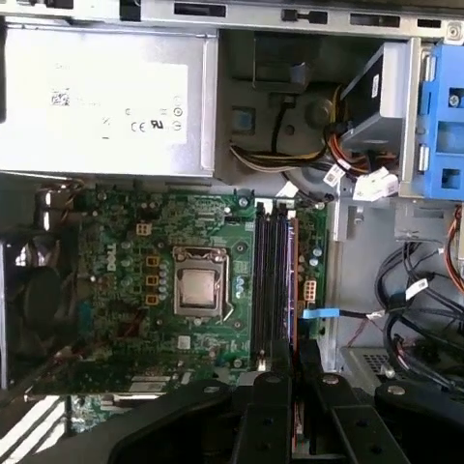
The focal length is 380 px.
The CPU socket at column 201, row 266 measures 4.8 cm across.
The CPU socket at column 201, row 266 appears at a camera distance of 36.1 cm.
